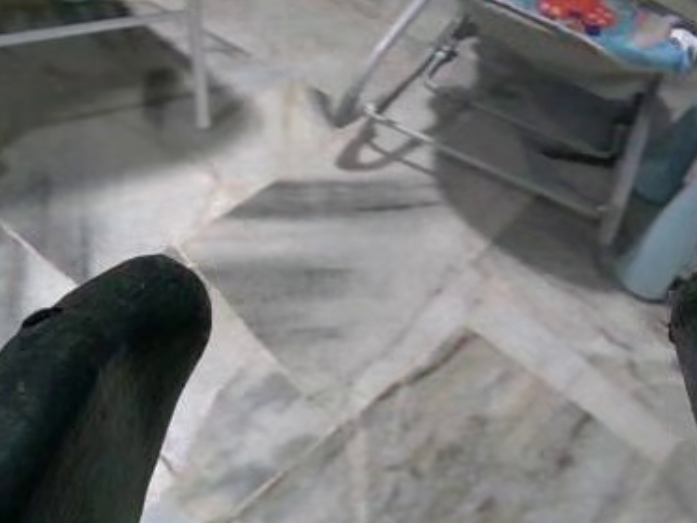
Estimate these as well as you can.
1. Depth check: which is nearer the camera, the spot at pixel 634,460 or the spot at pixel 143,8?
Checking the spot at pixel 634,460 against the spot at pixel 143,8, the one with less depth is the spot at pixel 634,460.
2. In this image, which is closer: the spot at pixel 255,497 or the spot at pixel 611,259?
Checking the spot at pixel 255,497 against the spot at pixel 611,259, the one with less depth is the spot at pixel 255,497.
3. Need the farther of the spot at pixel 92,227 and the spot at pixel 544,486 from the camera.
Comparing the spot at pixel 544,486 and the spot at pixel 92,227, the more distant object is the spot at pixel 92,227.
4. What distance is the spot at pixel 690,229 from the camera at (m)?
The spot at pixel 690,229 has a depth from the camera of 1.046 m.
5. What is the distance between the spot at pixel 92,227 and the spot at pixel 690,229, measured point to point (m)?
The straight-line distance between the spot at pixel 92,227 and the spot at pixel 690,229 is 0.824 m.
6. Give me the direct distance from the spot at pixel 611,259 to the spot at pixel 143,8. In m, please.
Measured in 3D, the distance from the spot at pixel 611,259 to the spot at pixel 143,8 is 0.952 m.
